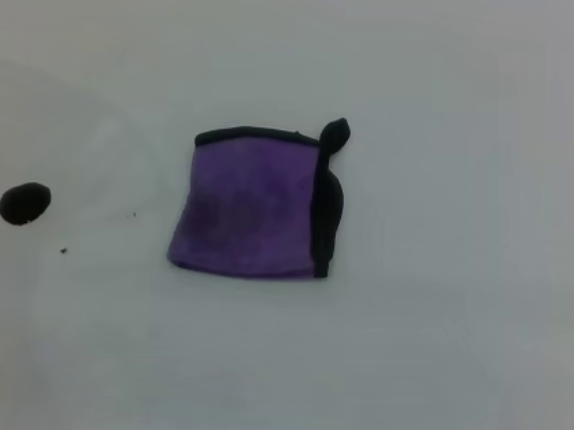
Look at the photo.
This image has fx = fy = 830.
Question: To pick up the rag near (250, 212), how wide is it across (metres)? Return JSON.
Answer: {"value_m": 0.110}

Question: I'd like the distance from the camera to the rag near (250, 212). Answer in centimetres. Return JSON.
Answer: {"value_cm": 58.7}

